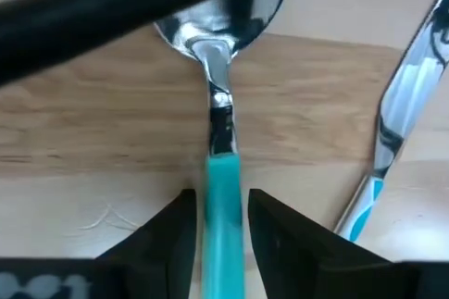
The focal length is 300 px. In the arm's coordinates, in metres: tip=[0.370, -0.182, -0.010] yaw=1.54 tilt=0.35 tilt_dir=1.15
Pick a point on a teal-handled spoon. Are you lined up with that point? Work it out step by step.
Teal-handled spoon: at (219, 194)
Where the gripper would land: (224, 203)
Gap right in the image ≈ -0.003 m
Gap up in the image ≈ 0.007 m
Image right, in the arm's axes = (cos(yaw), sin(yaw)) = (cos(1.54), sin(1.54)) = (0.031, 1.000)
Image up, in the arm's axes = (-sin(yaw), cos(yaw)) = (-1.000, 0.031)
Move = gap right * image right + gap up * image up = -0.003 * (0.031, 1.000) + 0.007 * (-1.000, 0.031) = (-0.007, -0.003) m
New position = tip + move = (0.370, -0.182) + (-0.007, -0.003) = (0.363, -0.185) m
Distance to move = sqrt((-0.007)^2 + (-0.003)^2) = 0.008 m
Lined up (within 0.02 m)? 0.008 < 0.02, so yes
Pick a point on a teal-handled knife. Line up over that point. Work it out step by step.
Teal-handled knife: at (403, 112)
Where the gripper would land: (224, 203)
Gap right in the image ≈ 0.075 m
Gap up in the image ≈ 0.026 m
Image right, in the arm's axes = (cos(yaw), sin(yaw)) = (cos(1.54), sin(1.54)) = (0.031, 1.000)
Image up, in the arm's axes = (-sin(yaw), cos(yaw)) = (-1.000, 0.031)
Move = gap right * image right + gap up * image up = 0.075 * (0.031, 1.000) + 0.026 * (-1.000, 0.031) = (-0.024, 0.076) m
New position = tip + move = (0.370, -0.182) + (-0.024, 0.076) = (0.346, -0.106) m
Distance to move = sqrt((-0.024)^2 + 0.076^2) = 0.080 m
Lined up to begin with (within 0.02 m)? 0.080 >= 0.02, so no
